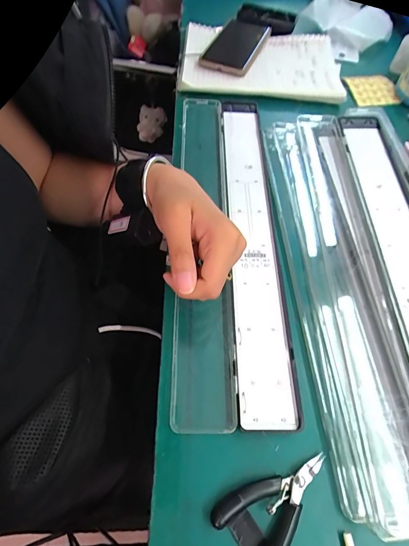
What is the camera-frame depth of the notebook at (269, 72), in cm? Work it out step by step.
Opposite edges: (182, 56), (340, 69)
Actual size across the line of sight ≈ 24.3 cm
Size in the image = √((340 - 182)² + (69 - 56)²) = 159 px
Focal length ≈ 320 px
Distance = focal length × actual size / size in the image = 320 × 24.3 / 159 = 48.9 cm
